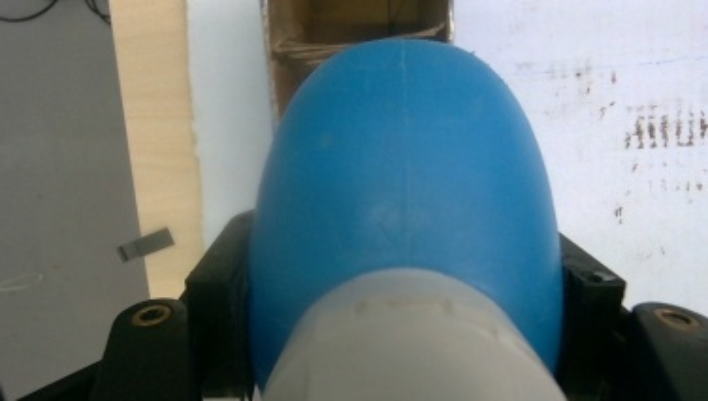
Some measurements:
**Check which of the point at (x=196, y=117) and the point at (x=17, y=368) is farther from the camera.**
The point at (x=17, y=368) is further.

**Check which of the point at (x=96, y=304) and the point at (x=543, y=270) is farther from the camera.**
The point at (x=96, y=304) is further.

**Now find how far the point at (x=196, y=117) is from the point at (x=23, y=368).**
128.5 cm

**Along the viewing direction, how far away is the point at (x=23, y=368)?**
Depth: 118.7 cm.

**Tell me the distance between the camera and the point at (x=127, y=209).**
Roughly 109.8 cm.

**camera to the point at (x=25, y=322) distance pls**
I'd estimate 116.4 cm.

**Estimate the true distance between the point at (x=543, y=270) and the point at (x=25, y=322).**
About 152.4 cm, straight-line.

